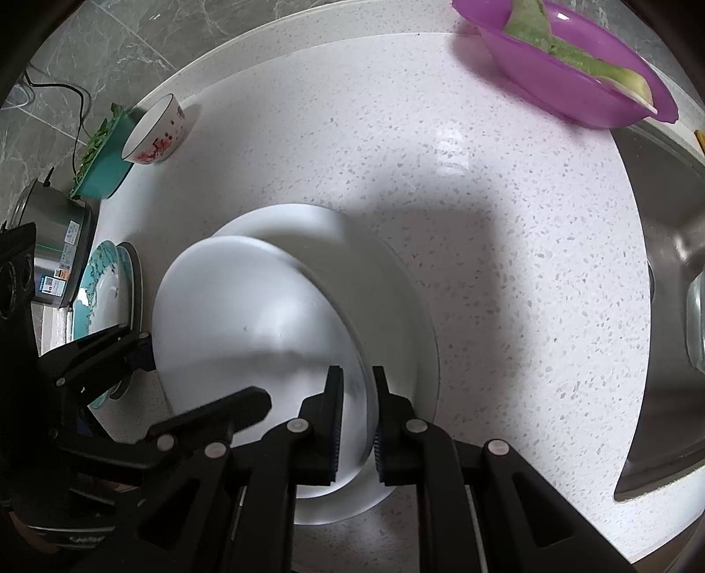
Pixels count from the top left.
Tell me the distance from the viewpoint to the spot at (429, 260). The camera is 162mm from the spot at (429, 260).
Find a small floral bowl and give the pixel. (156, 132)
